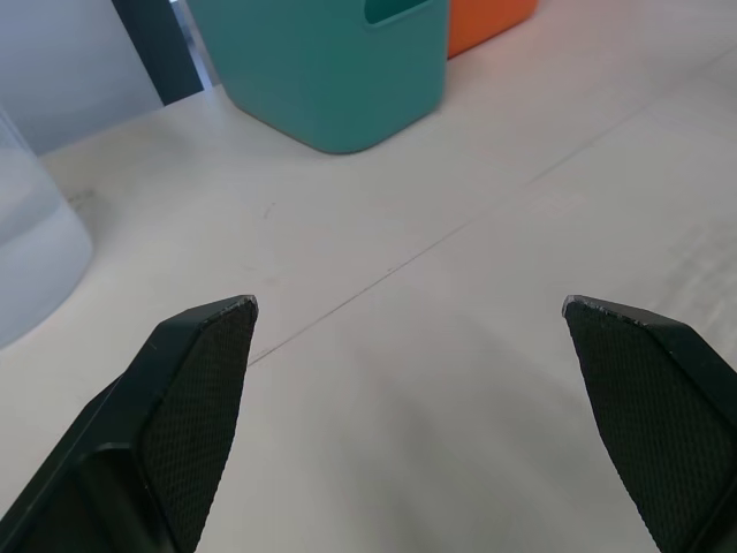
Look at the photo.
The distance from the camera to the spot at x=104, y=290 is 304 mm.
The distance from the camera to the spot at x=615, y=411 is 81 mm.
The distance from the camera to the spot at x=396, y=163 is 364 mm.
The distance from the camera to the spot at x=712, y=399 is 60 mm.
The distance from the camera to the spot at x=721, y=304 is 231 mm.
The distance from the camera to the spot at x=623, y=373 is 79 mm.
